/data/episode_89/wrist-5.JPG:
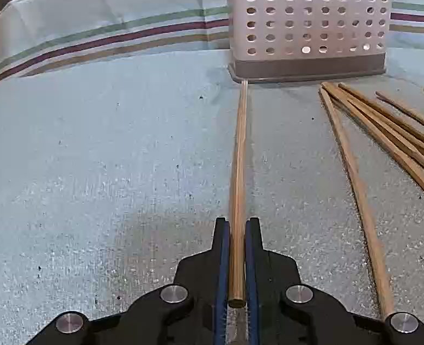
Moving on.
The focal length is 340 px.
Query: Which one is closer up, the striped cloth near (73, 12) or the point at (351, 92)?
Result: the point at (351, 92)
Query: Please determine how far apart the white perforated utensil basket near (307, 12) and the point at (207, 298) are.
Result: 309 millimetres
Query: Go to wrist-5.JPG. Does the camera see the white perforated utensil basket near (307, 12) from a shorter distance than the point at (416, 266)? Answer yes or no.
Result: no
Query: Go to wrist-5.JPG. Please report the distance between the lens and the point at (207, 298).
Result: 80 millimetres
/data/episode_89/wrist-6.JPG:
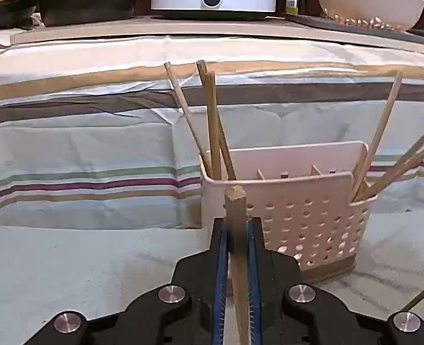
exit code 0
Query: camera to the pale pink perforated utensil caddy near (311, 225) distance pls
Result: 322 millimetres
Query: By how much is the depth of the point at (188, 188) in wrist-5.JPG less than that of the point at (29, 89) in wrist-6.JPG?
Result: 236 millimetres
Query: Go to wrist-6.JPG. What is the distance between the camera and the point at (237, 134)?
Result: 497 millimetres
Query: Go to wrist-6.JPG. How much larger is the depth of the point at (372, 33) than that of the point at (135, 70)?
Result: 69 millimetres
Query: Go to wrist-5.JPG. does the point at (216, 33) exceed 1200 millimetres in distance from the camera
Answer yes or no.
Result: no
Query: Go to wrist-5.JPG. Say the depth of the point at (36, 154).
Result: 263 millimetres
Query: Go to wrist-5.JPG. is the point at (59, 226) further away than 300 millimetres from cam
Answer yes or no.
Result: no
